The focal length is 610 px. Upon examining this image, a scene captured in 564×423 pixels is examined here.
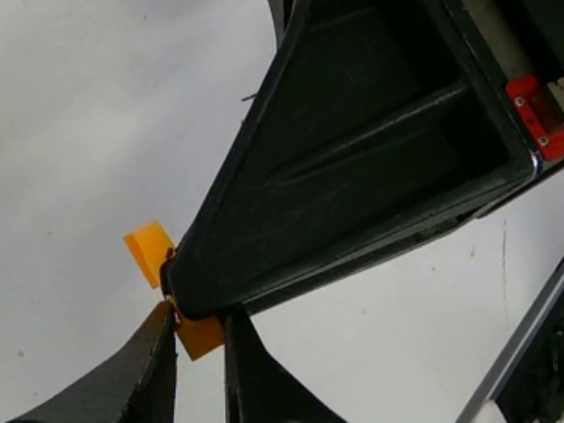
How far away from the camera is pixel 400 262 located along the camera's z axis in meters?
0.480

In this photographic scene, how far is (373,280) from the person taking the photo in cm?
46.0

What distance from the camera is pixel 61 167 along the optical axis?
32.2cm

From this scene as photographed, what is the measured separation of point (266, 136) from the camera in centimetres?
14.1

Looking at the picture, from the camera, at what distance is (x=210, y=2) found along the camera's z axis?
15.44 inches

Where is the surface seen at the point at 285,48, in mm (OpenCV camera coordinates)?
(0, -38, 145)

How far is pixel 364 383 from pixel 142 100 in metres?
0.254

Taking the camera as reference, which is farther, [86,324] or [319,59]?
[86,324]

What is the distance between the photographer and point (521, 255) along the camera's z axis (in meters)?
0.579

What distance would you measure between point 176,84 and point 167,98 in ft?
0.038

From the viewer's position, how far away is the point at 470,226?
0.536 m

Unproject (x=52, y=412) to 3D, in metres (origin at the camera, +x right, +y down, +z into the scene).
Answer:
(-0.031, 0.027, 0.078)

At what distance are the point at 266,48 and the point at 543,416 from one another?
40.9 centimetres

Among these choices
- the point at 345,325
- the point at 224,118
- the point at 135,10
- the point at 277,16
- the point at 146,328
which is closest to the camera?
the point at 146,328

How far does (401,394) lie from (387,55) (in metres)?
0.371

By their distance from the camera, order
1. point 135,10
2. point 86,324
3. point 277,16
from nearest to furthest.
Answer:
point 277,16 < point 86,324 < point 135,10

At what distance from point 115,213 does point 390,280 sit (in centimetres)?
22.7

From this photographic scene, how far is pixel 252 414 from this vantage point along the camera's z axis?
7.9 centimetres

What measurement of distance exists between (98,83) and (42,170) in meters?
0.061

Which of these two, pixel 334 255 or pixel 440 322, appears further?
pixel 440 322

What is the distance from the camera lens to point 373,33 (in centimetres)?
15.0

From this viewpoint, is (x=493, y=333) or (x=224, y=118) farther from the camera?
(x=493, y=333)

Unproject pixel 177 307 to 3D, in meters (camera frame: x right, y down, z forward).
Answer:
(-0.023, 0.021, 0.131)
